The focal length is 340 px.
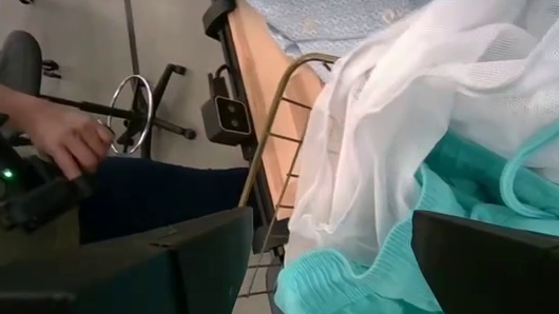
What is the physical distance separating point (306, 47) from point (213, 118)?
124mm

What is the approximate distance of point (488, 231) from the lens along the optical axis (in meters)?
0.071

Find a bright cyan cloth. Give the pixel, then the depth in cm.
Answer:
(385,290), 18.3 cm

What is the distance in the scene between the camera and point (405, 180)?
17.1 centimetres

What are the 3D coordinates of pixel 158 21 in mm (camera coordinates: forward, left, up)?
(2164, 738, 832)

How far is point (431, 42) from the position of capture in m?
0.154

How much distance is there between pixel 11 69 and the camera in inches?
58.12

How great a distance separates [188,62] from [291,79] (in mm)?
1688

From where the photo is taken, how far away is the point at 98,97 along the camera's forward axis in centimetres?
255.9

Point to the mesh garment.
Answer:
(468,69)

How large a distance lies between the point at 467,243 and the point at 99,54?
3.009 m

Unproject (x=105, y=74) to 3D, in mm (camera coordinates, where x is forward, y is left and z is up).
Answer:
(2528, 1234, 590)

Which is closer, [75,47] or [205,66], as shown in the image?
[205,66]

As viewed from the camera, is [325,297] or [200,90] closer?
[325,297]

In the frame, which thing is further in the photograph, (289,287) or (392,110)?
(289,287)

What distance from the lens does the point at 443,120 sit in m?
0.156

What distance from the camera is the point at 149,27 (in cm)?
222.9

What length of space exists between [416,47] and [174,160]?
187.1cm

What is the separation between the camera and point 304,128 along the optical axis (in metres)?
0.360
